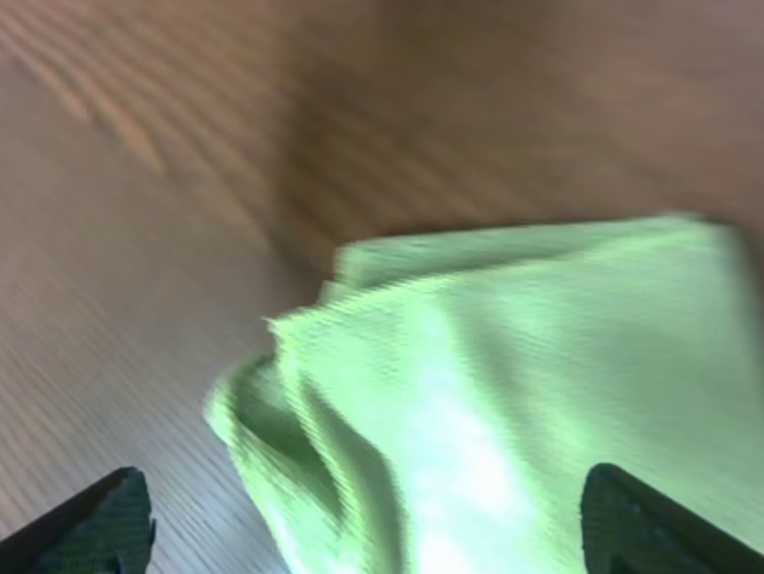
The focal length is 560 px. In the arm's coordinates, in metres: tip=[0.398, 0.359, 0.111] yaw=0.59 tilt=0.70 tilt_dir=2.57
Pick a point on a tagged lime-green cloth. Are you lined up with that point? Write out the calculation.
Tagged lime-green cloth: pixel (422, 395)
Going straight down, the gripper lands at: (444, 471)
Error right in the image: about -0.005 m
Error up in the image: about 0.023 m
Image right, in the arm's axes = (cos(yaw), sin(yaw)) = (cos(0.59), sin(0.59)) = (0.831, 0.556)
Image up, in the arm's axes = (-sin(yaw), cos(yaw)) = (-0.556, 0.831)
Move = error right * image right + error up * image up = -0.005 * (0.831, 0.556) + 0.023 * (-0.556, 0.831) = (-0.017, 0.016) m
Target = tip + move = (0.398, 0.359) + (-0.017, 0.016) = (0.381, 0.375) m
Length of the move = sqrt((-0.017)^2 + 0.016^2) = 0.023 m
Lined up (within 0.02 m)? 0.023 >= 0.02, so no
